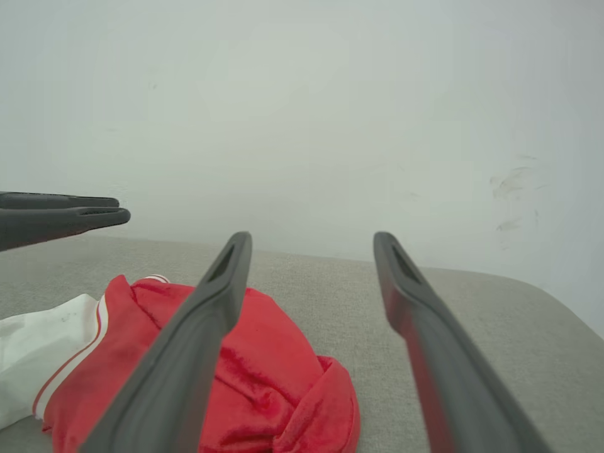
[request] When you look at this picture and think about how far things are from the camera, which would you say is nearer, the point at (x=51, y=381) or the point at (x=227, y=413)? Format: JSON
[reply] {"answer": "point at (x=227, y=413)"}
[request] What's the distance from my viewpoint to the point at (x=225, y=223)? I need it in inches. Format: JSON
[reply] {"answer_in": 27.4}
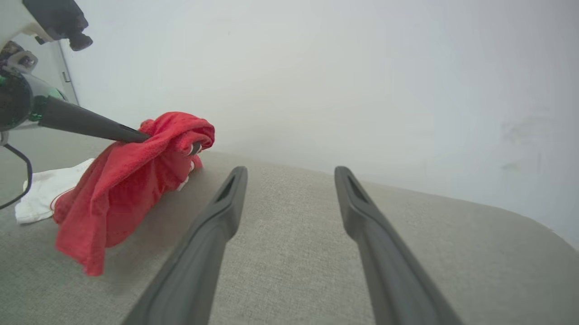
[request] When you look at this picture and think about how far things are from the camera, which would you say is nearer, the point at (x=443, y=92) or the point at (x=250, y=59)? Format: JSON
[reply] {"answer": "point at (x=443, y=92)"}
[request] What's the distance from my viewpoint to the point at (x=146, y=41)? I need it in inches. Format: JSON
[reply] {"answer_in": 24.6}
